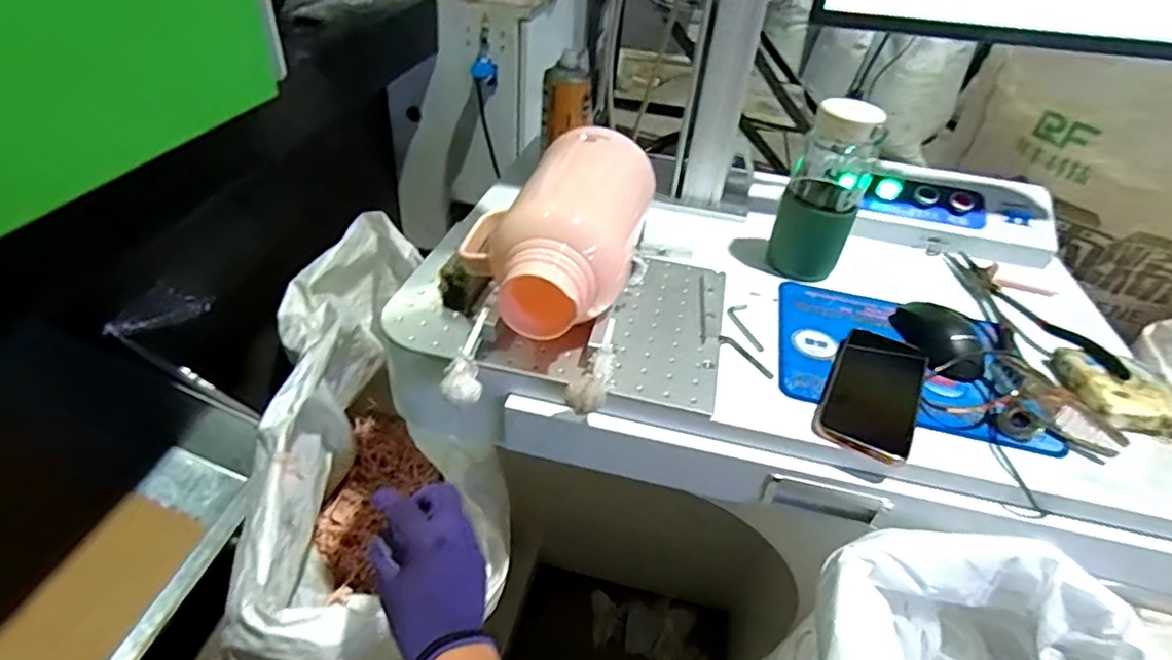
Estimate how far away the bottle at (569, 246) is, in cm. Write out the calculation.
Opposite edges: (648, 157), (498, 312)
Actual span: about 21.5 cm
Span in pixels = sqrt((648 - 498)^2 + (312 - 157)^2) = 216 px
Focal length: about 610 px
Depth = focal length * actual span / span in pixels = 610 * 21.5 / 216 = 60.7 cm
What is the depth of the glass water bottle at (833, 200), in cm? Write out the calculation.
Opposite edges: (862, 99), (789, 278)
Actual span: about 22.1 cm
Span in pixels = sqrt((862 - 789)^2 + (278 - 99)^2) = 193 px
Depth = focal length * actual span / span in pixels = 610 * 22.1 / 193 = 69.8 cm
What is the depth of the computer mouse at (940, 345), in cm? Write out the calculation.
Opposite edges: (912, 302), (981, 378)
Actual span: about 11.1 cm
Span in pixels = sqrt((981 - 912)^2 + (378 - 302)^2) = 103 px
Depth = focal length * actual span / span in pixels = 610 * 11.1 / 103 = 65.7 cm
